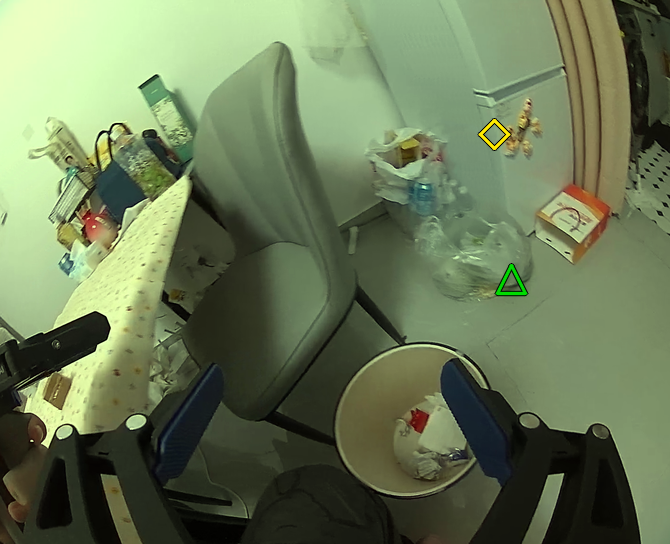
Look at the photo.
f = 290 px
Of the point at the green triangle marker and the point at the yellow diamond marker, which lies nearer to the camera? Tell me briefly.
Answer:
The closer one is the point at the yellow diamond marker.
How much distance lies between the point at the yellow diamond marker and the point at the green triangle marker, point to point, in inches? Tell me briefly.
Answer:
Best guess: 16 inches.
